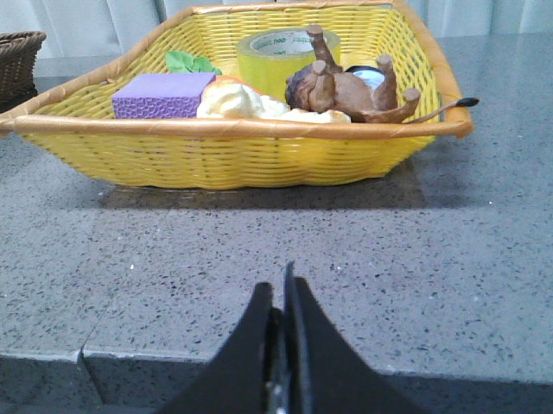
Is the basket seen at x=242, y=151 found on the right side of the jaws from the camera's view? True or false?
False

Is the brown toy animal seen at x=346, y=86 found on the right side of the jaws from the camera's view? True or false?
True

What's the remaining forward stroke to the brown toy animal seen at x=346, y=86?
0.191 metres

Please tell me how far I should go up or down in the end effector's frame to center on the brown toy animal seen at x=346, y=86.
0.041 metres up

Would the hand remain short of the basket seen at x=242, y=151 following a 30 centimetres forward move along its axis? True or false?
False

